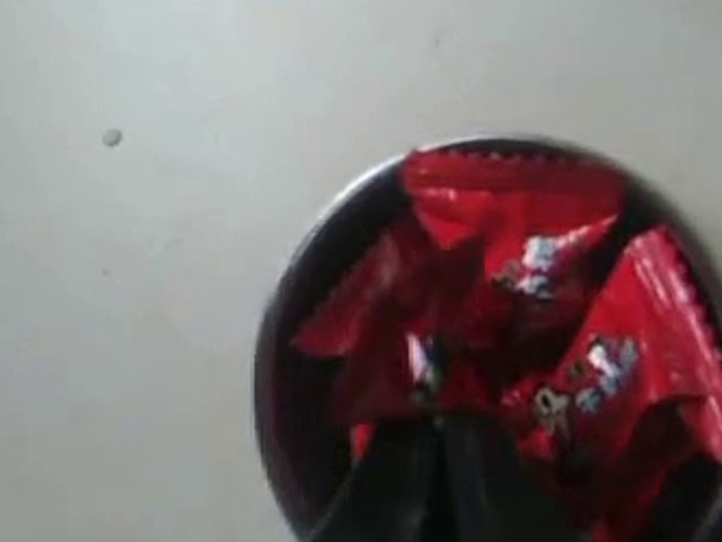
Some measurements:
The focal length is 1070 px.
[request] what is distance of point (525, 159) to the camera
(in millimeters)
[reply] From the lens, point (525, 159) is about 137 mm away.
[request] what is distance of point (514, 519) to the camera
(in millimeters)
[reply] From the lens, point (514, 519) is about 92 mm away.
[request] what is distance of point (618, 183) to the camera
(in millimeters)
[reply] From the lens, point (618, 183) is about 134 mm away.
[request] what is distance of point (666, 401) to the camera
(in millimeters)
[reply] From the lens, point (666, 401) is about 132 mm away.
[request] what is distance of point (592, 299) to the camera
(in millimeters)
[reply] From the lens, point (592, 299) is about 137 mm away.
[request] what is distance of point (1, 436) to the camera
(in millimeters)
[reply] From the lens, point (1, 436) is about 258 mm away.
